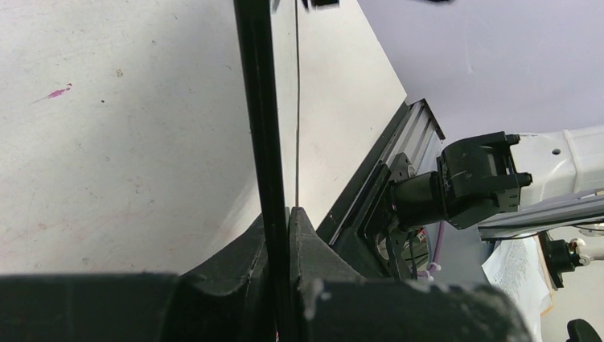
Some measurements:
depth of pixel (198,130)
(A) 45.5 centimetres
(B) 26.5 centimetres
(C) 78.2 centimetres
B
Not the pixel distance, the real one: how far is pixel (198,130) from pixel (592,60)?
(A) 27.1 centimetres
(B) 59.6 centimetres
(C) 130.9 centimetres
B
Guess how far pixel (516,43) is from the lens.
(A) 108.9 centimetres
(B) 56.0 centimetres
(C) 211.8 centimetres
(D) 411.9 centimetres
B
